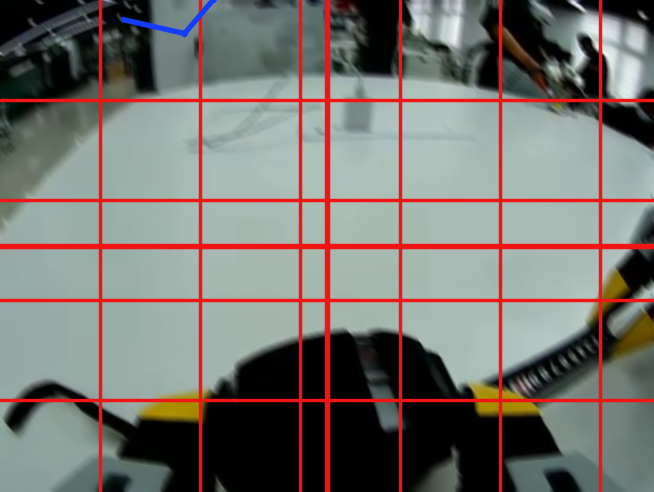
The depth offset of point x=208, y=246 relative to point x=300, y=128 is -23 cm.
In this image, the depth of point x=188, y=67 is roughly 332 cm.
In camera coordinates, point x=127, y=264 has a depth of 23 cm.
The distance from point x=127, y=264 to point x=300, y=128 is 35 cm.
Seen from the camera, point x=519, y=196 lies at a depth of 34 cm.
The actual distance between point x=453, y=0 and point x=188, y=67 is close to 489 cm.
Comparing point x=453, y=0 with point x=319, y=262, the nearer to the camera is point x=319, y=262.
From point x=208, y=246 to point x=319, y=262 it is 9 cm.
